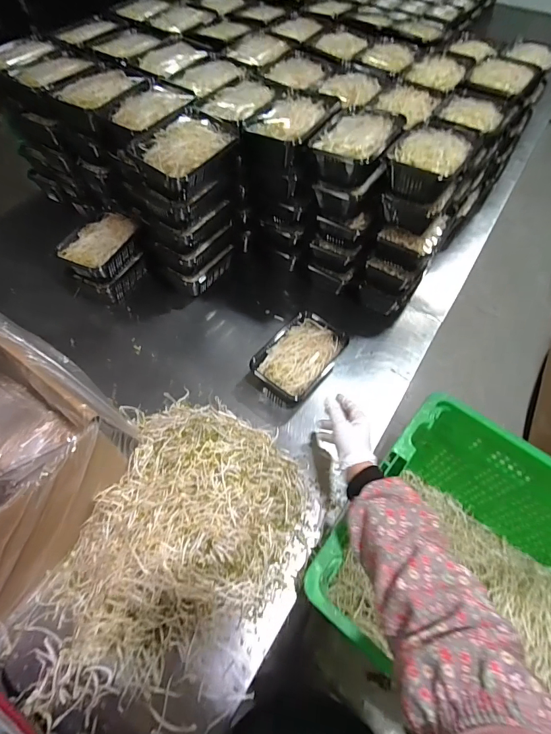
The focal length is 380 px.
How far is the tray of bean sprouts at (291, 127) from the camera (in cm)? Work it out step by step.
Endpoints: (310, 96), (252, 160)
Physical size: about 16.3 cm
Size in pixels = sqrt((310 - 252)^2 + (160 - 96)^2) = 86 px
Distance from the camera = focal length * physical size / size in pixels = 380 * 16.3 / 86 = 72.0 cm
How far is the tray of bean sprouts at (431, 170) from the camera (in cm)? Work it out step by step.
Endpoints: (388, 155), (469, 155)
Physical size: about 14.2 cm
Size in pixels = 469 - 388 = 81 px
Distance from the camera = focal length * physical size / size in pixels = 380 * 14.2 / 81 = 66.6 cm
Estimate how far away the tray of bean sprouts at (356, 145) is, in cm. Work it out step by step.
Endpoints: (311, 139), (397, 138)
Physical size: about 15.8 cm
Size in pixels = sqrt((397 - 311)^2 + (139 - 138)^2) = 86 px
Distance from the camera = focal length * physical size / size in pixels = 380 * 15.8 / 86 = 69.8 cm
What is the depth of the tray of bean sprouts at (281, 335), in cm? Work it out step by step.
Endpoints: (268, 394), (334, 328)
Physical size: about 18.6 cm
Size in pixels = sqrt((334 - 268)^2 + (394 - 328)^2) = 93 px
Distance from the camera = focal length * physical size / size in pixels = 380 * 18.6 / 93 = 76.0 cm
